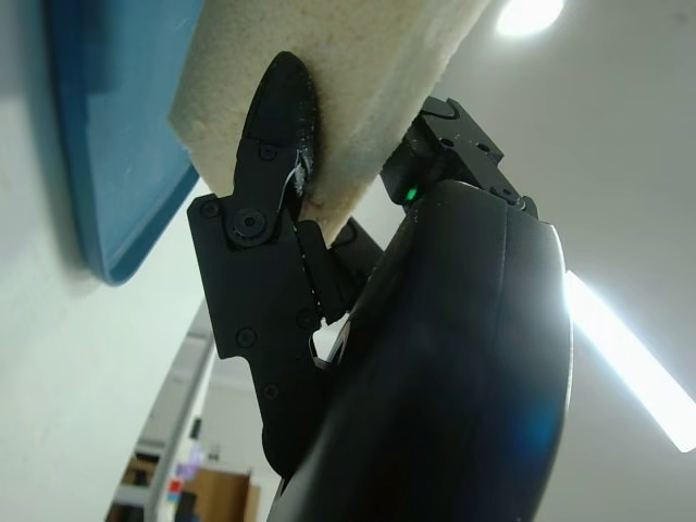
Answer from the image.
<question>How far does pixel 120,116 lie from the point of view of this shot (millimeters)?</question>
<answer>155 millimetres</answer>
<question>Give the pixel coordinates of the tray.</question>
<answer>110,143</answer>
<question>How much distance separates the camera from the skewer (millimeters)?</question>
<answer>Skewer not visible</answer>
